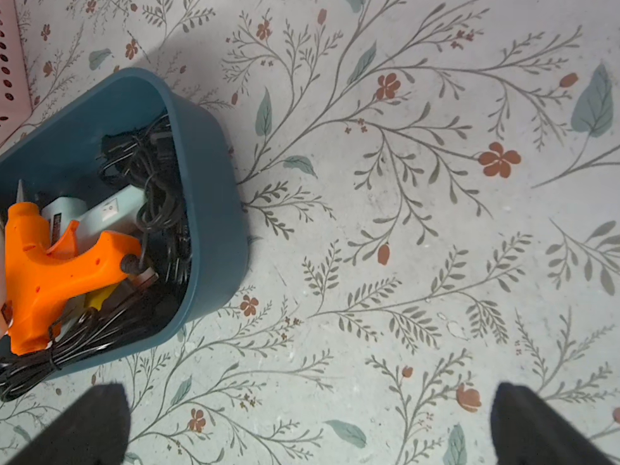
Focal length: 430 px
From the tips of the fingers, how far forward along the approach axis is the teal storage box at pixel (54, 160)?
25.8 centimetres forward.

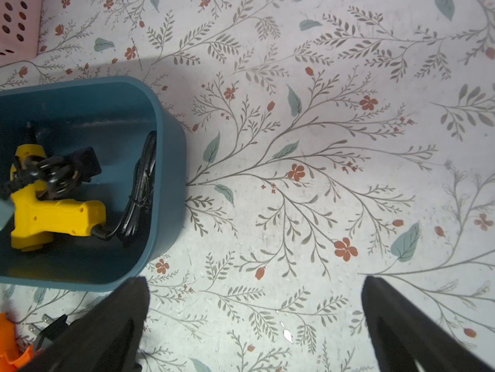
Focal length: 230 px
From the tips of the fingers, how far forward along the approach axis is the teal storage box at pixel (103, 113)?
20.0 centimetres forward.

